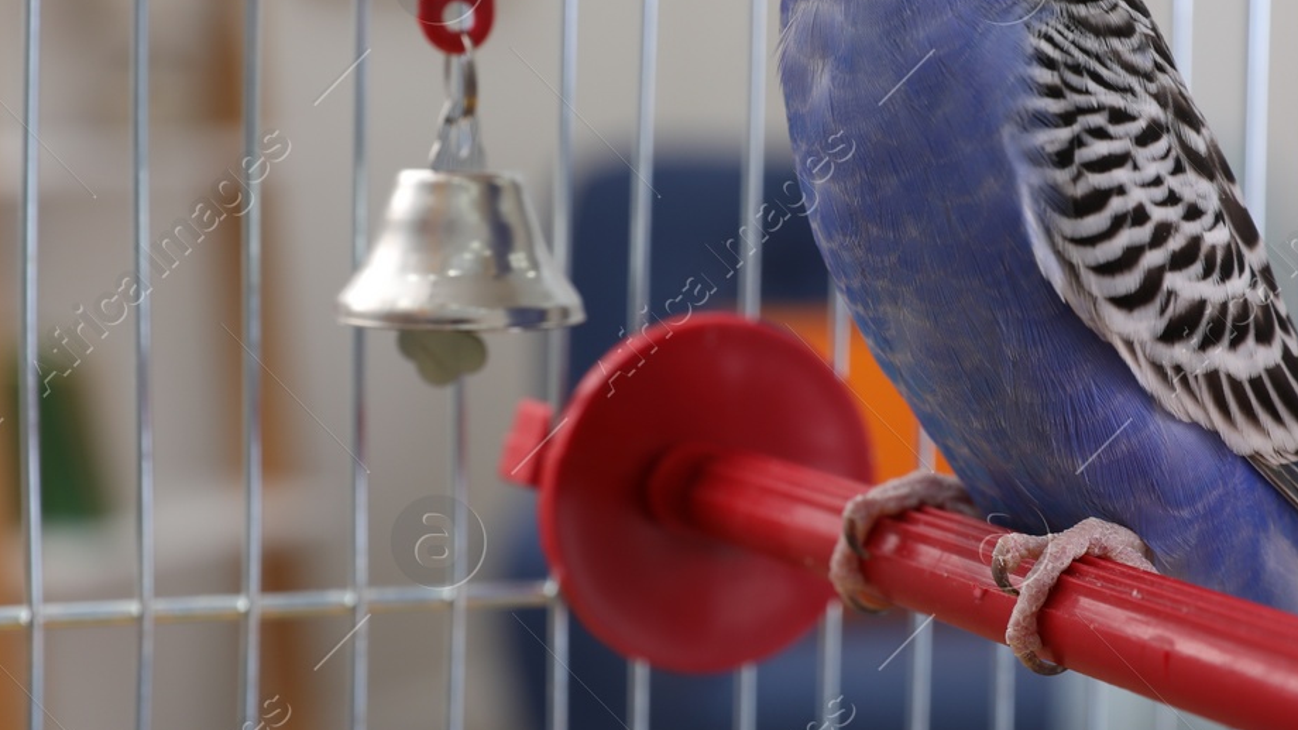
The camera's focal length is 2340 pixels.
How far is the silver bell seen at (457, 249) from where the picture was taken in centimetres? Roughly 26.7 centimeters.
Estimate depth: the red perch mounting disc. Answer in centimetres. 29.7 centimeters.
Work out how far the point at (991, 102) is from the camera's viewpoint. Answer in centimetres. Roughly 26.1 centimeters.
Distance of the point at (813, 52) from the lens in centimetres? About 26.8 centimeters.
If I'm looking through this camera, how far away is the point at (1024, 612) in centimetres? The depth is 24.3 centimeters.
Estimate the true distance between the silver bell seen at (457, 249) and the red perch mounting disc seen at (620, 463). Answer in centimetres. Around 4.4 centimeters, point to point.
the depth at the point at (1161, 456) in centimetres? I'd estimate 26.7 centimeters.
